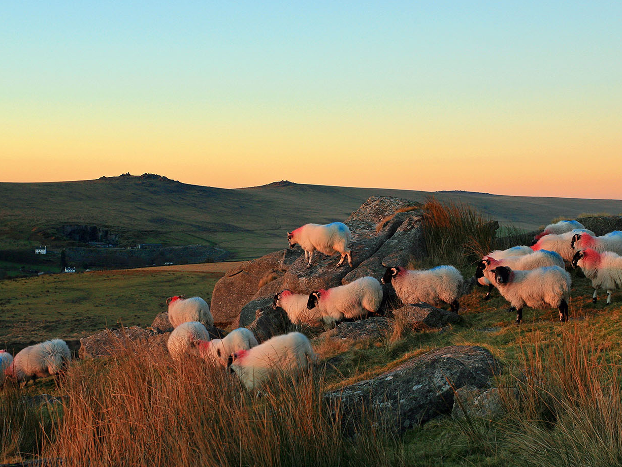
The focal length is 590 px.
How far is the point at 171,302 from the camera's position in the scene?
14.8 metres

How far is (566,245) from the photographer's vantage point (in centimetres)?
1201

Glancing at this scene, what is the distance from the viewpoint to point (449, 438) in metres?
4.60

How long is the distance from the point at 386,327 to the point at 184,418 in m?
5.67

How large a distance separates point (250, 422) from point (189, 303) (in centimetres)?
1039

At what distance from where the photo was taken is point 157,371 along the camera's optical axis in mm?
5479

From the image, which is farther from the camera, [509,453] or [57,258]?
[57,258]

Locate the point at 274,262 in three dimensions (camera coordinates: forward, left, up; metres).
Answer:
(16.72, 1.02, -0.82)

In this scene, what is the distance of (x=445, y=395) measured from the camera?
520 centimetres

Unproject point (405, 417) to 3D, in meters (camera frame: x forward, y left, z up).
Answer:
(5.04, -0.81, -1.58)

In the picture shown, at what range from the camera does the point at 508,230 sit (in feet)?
56.1

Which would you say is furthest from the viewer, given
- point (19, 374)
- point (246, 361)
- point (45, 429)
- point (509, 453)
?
point (19, 374)

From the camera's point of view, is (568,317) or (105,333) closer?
(568,317)

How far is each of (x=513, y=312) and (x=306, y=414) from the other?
6628mm

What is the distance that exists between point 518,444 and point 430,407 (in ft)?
3.68

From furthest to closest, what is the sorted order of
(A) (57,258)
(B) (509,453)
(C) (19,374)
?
1. (A) (57,258)
2. (C) (19,374)
3. (B) (509,453)

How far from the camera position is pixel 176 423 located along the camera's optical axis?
434 cm

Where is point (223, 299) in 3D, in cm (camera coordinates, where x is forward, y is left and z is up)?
(1718, 256, -193)

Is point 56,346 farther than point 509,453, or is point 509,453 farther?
point 56,346

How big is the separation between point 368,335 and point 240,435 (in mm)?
5619

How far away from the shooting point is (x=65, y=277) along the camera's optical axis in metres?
48.2

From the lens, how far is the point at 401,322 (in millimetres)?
9099

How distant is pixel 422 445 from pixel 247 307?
10036 mm
